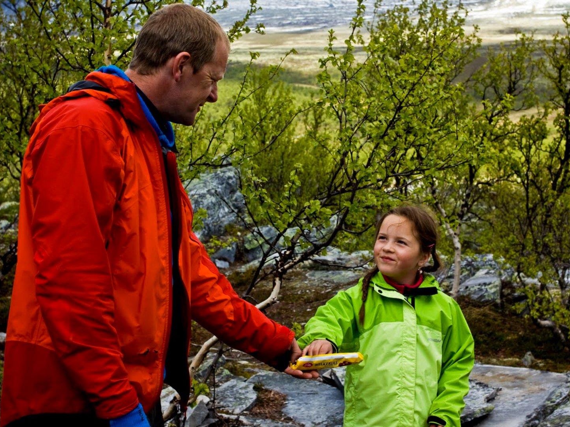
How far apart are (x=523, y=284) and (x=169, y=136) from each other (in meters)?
11.2

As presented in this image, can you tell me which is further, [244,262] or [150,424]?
[244,262]

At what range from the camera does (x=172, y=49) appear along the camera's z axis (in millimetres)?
2166

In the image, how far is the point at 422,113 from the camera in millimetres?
5628

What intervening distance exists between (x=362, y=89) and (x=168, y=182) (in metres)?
4.59

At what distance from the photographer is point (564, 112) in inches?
467

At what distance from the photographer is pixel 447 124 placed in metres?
5.79

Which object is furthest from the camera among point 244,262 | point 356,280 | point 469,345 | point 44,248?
point 244,262

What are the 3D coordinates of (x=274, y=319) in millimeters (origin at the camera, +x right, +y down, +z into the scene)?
(-218, 2263, 13170)

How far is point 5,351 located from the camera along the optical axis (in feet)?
6.25

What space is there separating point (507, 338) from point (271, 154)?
8569mm

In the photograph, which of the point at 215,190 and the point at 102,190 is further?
the point at 215,190

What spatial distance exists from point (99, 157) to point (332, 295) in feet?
41.7

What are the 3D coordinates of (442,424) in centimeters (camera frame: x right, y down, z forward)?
(77, 103, 297)

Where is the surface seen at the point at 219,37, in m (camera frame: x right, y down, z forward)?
(-0.24, -0.64, 2.27)

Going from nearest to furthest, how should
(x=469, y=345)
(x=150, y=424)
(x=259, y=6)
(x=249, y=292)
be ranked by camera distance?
(x=150, y=424) → (x=469, y=345) → (x=249, y=292) → (x=259, y=6)

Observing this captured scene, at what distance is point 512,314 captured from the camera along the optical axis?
1308cm

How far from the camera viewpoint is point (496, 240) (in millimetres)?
12302

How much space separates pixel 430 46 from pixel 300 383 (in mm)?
5239

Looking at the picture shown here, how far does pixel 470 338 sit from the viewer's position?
3.24 m

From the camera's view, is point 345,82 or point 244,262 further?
point 244,262

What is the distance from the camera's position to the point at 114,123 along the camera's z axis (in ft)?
6.53

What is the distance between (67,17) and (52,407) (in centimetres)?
529
